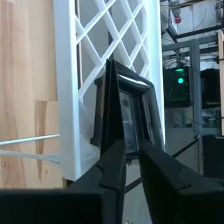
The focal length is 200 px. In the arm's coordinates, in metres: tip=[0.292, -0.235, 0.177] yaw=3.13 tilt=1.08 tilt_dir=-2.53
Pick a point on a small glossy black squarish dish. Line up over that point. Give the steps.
Small glossy black squarish dish: at (124, 115)
Where the gripper would land: (92, 147)
Offset right in the image ≈ 0.016 m
Offset up in the image ≈ 0.021 m
Image right, in the arm's axes = (cos(yaw), sin(yaw)) = (cos(3.13), sin(3.13)) = (-1.000, 0.012)
Image up, in the arm's axes = (-sin(yaw), cos(yaw)) = (-0.012, -1.000)
Move = offset right × image right + offset up × image up = 0.016 × (-1.000, 0.012) + 0.021 × (-0.012, -1.000) = (-0.016, -0.021) m
Goal = tip + move = (0.292, -0.235) + (-0.016, -0.021) = (0.276, -0.256) m
Length of the move = √((-0.016)² + (-0.021)²) = 0.026 m
Already lined up (within 0.02 m)? 0.026 ≥ 0.02, so no
